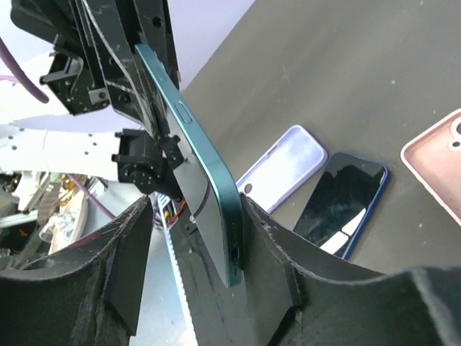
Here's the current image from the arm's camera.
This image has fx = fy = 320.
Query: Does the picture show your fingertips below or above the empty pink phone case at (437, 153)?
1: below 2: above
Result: 1
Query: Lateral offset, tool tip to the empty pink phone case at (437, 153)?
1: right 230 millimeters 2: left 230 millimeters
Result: 1
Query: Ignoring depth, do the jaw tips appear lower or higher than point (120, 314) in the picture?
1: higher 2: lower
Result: 1
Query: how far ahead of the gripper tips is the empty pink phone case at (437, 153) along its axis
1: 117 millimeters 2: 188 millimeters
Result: 1
